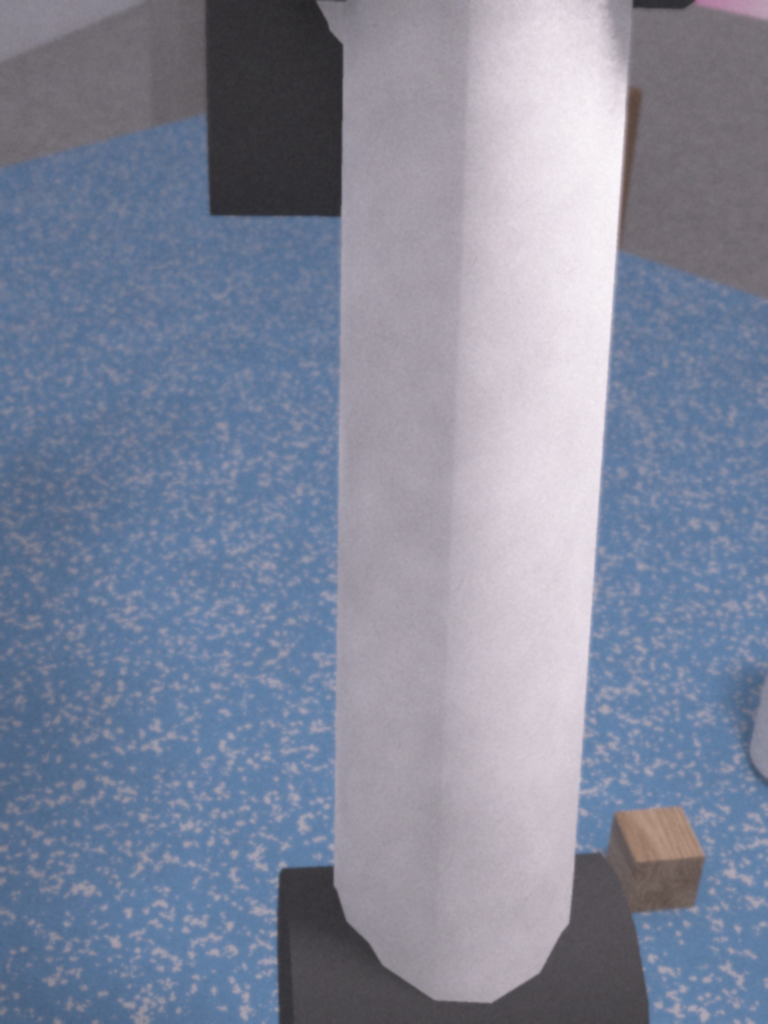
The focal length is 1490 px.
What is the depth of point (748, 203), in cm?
356.8
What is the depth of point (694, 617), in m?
0.951
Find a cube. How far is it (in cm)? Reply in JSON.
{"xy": [656, 858], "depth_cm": 71.6}
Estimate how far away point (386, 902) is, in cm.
45.8
